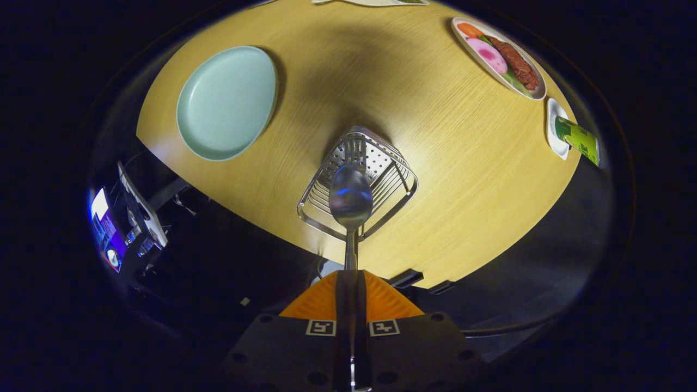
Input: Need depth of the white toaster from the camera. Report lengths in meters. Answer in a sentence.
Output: I don't see the white toaster anywhere in the frame.
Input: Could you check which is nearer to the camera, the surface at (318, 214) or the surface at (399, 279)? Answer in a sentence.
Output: The surface at (318, 214) is the nearer one.
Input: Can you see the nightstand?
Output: no
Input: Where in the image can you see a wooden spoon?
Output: I don't see any wooden spoon in this image.
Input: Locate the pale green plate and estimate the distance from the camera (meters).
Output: (225, 104), 0.177 metres
